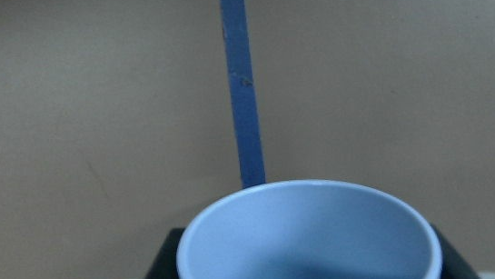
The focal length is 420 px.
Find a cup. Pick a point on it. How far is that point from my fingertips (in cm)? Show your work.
Where the fingertips would meet: at (300, 241), depth ≈ 16.0 cm
Cup: at (290, 243), depth ≈ 15.7 cm
Forward = object depth - fingertip depth = 15.7 - 16.0 = -0.3 cm
Right of the fingertips ≈ -0.4 cm
Down from the fingertips ≈ -0.1 cm
Straight-line distance = sqrt(forward^2 + right^2 + down^2) = sqrt((-0.3)^2 + (-0.4)^2 + (-0.1)^2) = 0.5 cm
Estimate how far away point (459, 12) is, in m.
0.19
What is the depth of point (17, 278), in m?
0.17
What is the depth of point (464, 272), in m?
0.12
